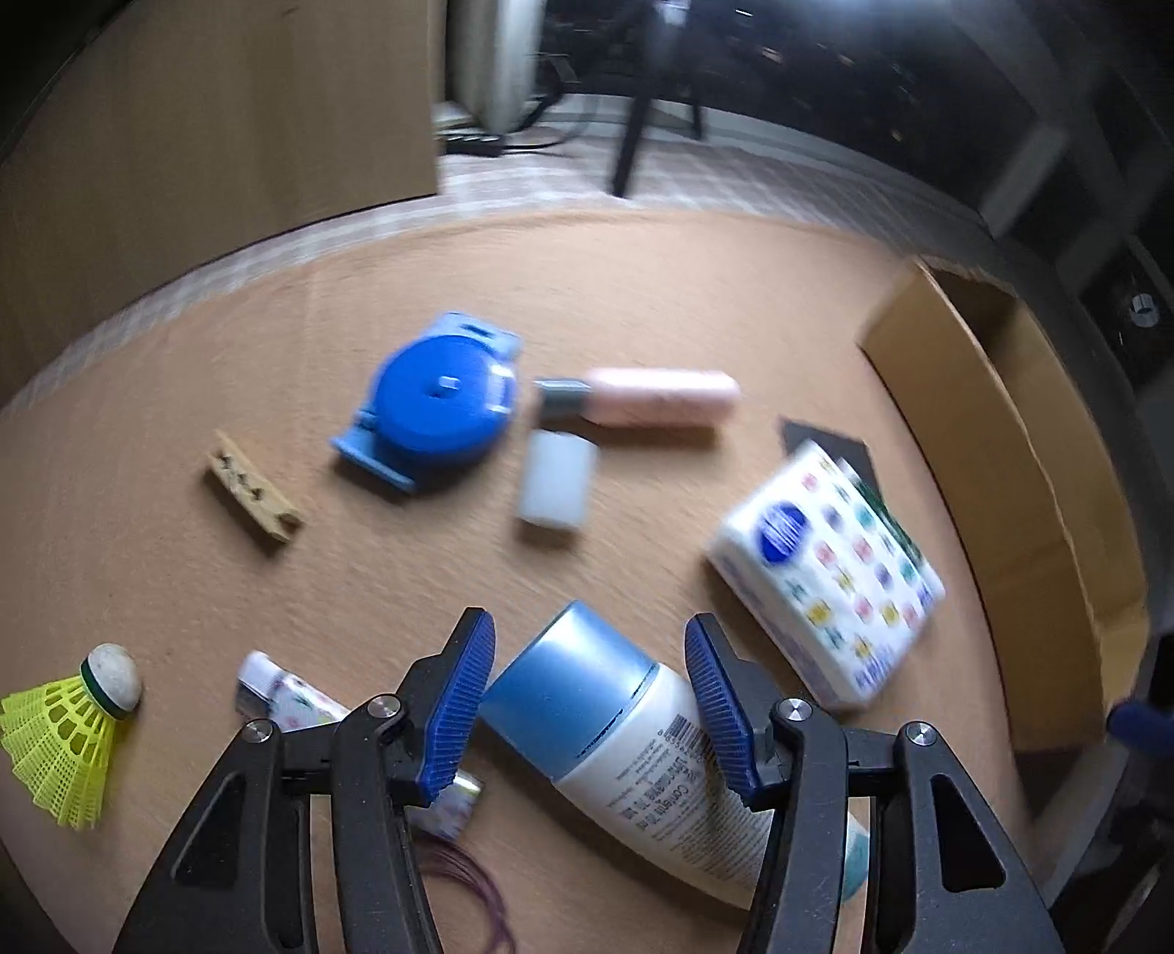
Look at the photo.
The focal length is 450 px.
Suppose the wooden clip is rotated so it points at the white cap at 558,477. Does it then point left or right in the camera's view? Right.
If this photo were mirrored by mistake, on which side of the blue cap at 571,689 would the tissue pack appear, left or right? Left.
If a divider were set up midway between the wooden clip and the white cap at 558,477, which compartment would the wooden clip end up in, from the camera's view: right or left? Left.
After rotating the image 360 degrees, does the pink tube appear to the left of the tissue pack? Yes.
